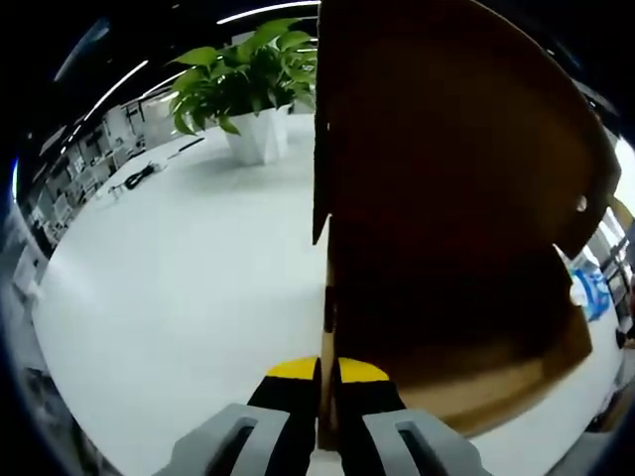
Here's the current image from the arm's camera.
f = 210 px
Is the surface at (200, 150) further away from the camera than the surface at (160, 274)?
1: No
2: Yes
2
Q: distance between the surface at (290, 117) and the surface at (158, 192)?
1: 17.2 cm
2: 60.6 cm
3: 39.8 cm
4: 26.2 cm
2
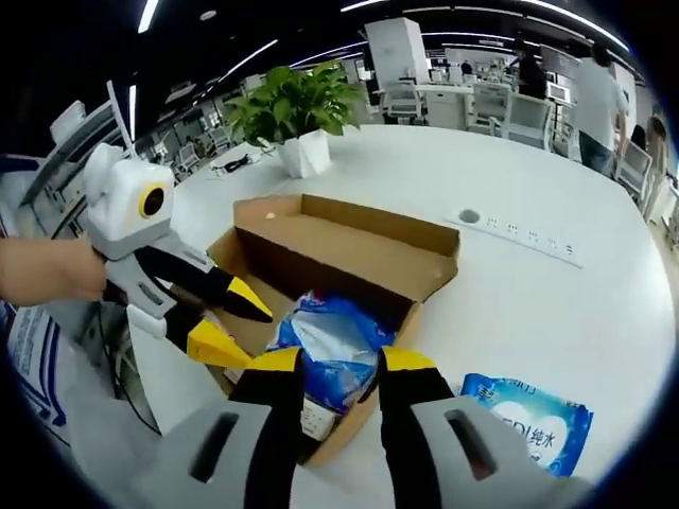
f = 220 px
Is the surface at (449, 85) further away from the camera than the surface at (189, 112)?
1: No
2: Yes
1
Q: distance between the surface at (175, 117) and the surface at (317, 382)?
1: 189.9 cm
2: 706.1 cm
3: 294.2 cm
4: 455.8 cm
2
